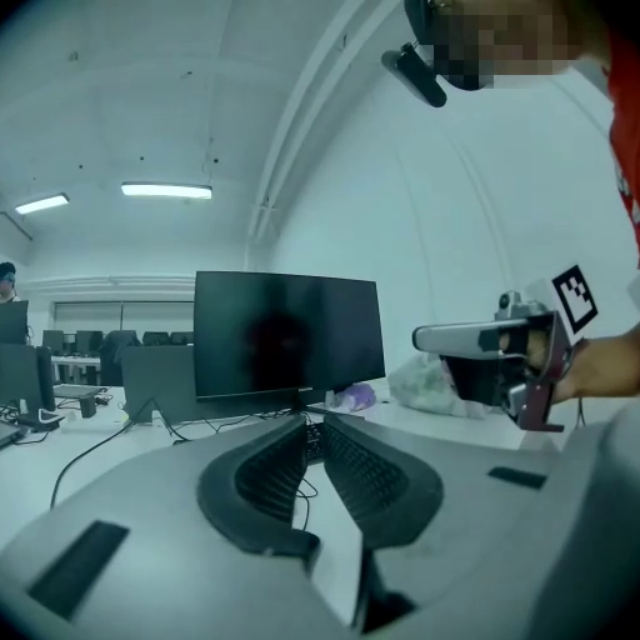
[request] Determine whether the black monitor located at [269, 331] is wider than 17 cm.
[reply] yes
